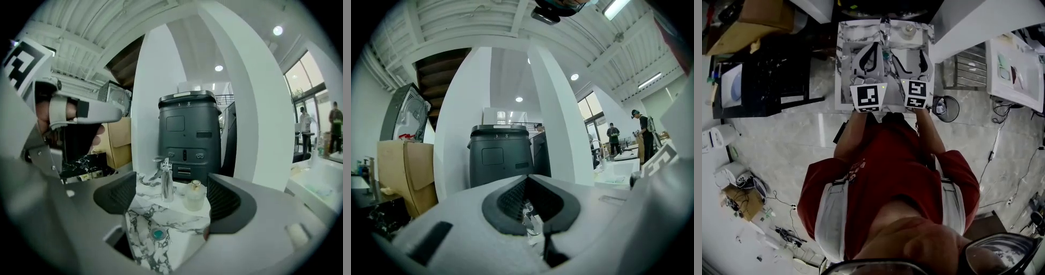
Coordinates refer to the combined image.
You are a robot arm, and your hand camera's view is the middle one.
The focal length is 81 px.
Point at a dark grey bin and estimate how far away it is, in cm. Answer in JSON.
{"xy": [500, 156], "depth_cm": 58.1}
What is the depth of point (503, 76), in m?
3.88
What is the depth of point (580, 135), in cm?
46.4
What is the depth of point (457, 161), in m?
0.57
